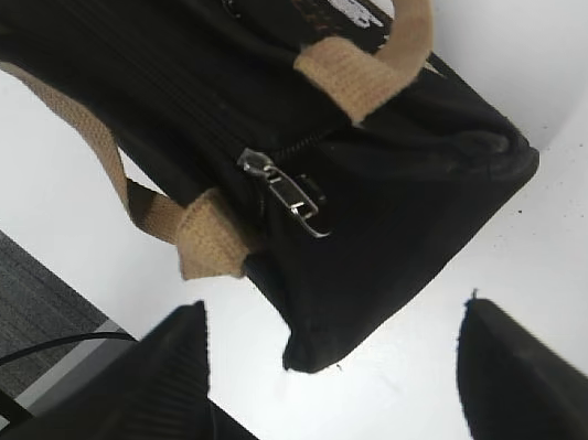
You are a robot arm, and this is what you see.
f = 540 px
Where does the zipper at pixel (282,191) sit laterally compared with the fingertips? Answer: Left: 1.5 centimetres
How far is it, along the gripper's heading, from the fingertips to the zipper at pixel (282,191)? Answer: Roughly 6.5 centimetres
To aim the TCP right at the zipper at pixel (282,191), is that up or down in the image? Answer: Up
